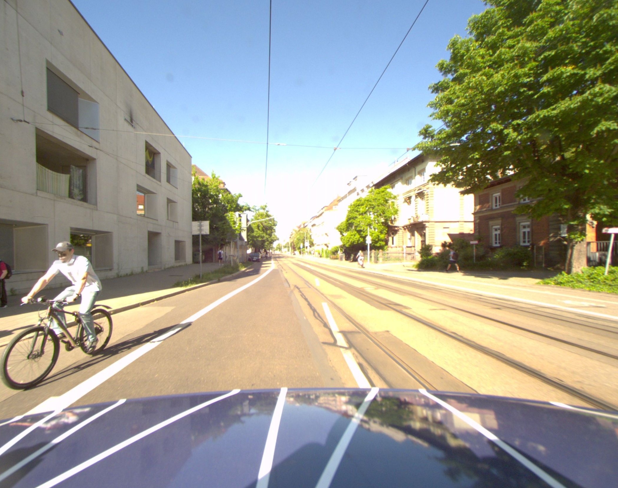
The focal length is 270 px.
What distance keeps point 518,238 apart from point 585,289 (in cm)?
1299

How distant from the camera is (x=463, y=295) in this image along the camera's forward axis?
1024 centimetres

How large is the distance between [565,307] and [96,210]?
1934 cm

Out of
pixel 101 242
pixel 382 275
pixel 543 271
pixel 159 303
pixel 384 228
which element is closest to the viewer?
pixel 159 303

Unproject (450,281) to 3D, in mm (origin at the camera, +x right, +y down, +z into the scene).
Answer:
(7433, 2049, 15121)

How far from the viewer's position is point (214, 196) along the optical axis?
33.2 meters

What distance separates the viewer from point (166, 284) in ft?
42.6

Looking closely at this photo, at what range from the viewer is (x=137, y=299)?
919 centimetres

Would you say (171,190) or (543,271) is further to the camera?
(171,190)

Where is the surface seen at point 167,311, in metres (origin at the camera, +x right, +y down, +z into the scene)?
(-4.37, 2.09, 7.80)

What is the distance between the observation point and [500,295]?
10629 mm

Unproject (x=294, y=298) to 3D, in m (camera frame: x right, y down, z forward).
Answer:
(-0.58, 1.94, 9.52)

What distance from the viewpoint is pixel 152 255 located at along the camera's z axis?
20.9 metres

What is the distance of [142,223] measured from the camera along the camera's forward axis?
17.9 m

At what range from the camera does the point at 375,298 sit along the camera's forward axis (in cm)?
922

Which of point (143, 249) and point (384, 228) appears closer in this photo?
point (143, 249)

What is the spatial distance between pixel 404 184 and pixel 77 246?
37771 mm

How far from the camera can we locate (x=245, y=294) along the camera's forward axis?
417 inches

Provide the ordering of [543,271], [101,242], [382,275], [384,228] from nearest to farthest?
1. [101,242]
2. [382,275]
3. [543,271]
4. [384,228]

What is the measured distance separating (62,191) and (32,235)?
2835 millimetres

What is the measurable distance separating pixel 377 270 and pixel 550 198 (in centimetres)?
1264

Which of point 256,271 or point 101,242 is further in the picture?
point 256,271

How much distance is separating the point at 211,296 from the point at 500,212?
81.6 feet
